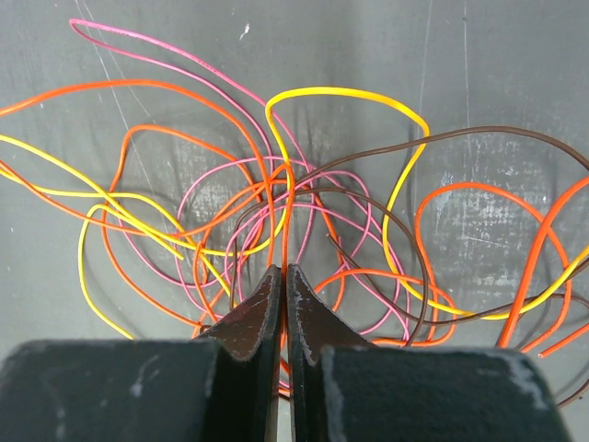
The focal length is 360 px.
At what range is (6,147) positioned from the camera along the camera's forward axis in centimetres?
19.9

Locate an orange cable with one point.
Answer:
(285, 226)

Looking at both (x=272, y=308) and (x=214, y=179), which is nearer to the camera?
(x=272, y=308)

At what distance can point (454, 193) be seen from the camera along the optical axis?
149 mm

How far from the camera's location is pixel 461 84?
0.14m

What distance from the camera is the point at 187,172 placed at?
176 millimetres

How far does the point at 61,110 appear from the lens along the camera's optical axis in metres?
0.18

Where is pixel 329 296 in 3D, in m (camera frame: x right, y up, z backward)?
(0.017, -0.035, -0.175)

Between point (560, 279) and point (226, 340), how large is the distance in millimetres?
123

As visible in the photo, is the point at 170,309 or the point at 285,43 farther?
the point at 170,309

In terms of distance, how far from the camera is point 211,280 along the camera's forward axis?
189 mm

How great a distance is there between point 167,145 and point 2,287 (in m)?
0.16

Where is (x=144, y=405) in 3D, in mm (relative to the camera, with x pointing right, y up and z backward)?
(-13, -15, -30)

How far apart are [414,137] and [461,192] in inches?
1.18

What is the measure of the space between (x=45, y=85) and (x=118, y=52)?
1.87 inches

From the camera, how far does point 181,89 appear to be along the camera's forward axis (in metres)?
0.17

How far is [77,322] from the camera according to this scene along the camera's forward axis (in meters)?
0.22

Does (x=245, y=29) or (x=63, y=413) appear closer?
(x=63, y=413)
